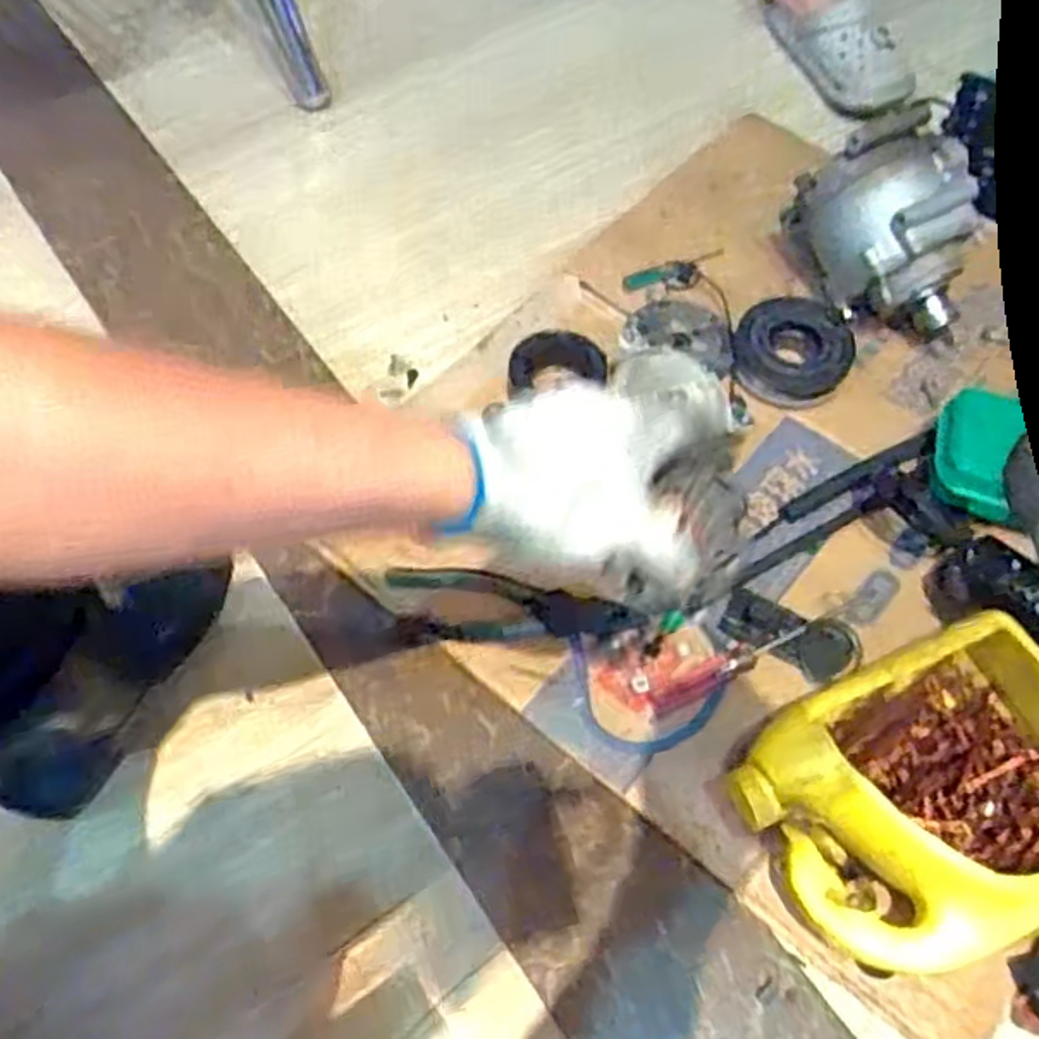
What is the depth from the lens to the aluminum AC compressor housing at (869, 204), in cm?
86.5
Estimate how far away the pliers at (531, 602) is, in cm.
75.4
